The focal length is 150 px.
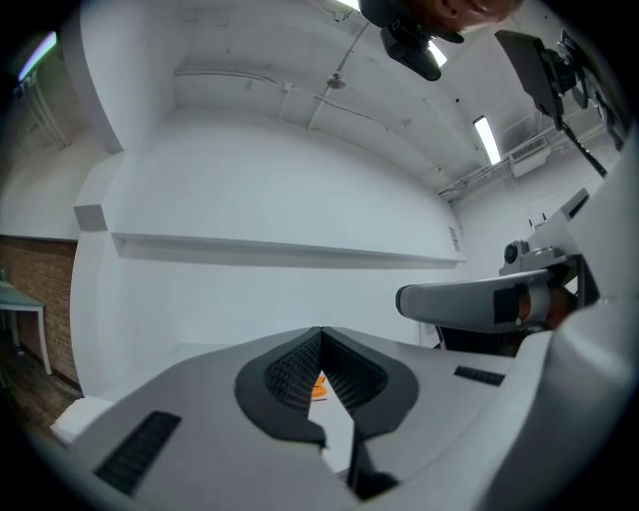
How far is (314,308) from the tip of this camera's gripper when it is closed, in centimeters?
117.7

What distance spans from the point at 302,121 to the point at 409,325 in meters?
2.89

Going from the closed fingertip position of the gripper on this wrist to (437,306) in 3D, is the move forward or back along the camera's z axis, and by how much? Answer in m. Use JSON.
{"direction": "back", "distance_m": 0.029}

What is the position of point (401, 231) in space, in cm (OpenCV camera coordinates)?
(103.4, -29.3, 175.3)

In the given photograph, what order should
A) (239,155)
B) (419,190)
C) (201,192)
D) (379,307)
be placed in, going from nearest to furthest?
(201,192) → (239,155) → (379,307) → (419,190)

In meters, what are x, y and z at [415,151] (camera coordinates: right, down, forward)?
(1.528, -1.643, 1.883)

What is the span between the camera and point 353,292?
1409 mm

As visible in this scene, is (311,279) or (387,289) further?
(387,289)

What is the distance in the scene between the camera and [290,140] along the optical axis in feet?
4.56

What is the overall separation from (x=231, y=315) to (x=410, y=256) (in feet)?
6.78

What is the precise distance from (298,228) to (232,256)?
556 mm

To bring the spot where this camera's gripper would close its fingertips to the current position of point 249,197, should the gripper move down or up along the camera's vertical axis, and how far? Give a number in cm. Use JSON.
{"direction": "up", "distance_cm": 49.5}

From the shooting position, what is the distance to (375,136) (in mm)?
1715

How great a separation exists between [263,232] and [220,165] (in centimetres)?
72.1

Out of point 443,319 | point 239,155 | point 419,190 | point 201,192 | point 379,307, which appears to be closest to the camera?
point 443,319

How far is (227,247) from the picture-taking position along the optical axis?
105.1cm

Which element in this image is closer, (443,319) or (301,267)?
(443,319)

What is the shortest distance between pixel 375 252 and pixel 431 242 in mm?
1349

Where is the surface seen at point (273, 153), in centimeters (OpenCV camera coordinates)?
(-44.8, -97.3, 125.7)

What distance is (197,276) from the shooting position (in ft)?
2.99

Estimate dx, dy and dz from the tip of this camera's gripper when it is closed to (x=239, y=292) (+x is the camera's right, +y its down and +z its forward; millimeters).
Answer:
(-598, 231, 901)

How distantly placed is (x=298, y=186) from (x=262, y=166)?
37.0 centimetres

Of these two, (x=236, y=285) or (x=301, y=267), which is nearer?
(x=236, y=285)

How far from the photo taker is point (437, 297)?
0.08 metres

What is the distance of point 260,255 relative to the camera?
114.4 cm

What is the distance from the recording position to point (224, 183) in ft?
3.28

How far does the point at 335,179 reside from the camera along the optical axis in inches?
58.95
